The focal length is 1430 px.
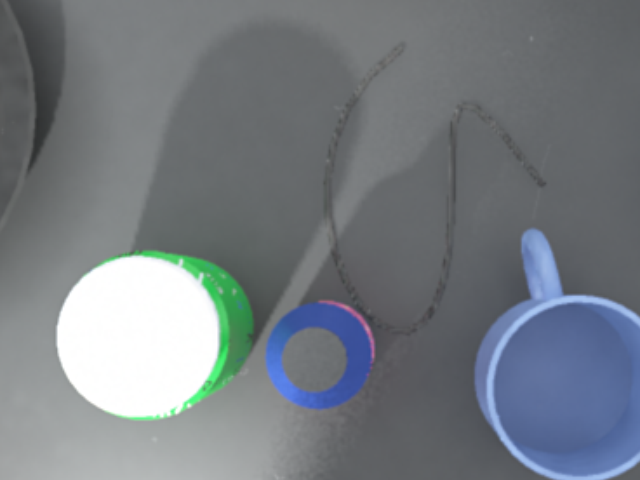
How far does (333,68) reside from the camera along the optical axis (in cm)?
80.2

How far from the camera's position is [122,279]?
0.658m

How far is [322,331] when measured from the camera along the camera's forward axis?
0.664 metres

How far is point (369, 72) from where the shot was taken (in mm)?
798

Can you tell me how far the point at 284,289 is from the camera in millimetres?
799
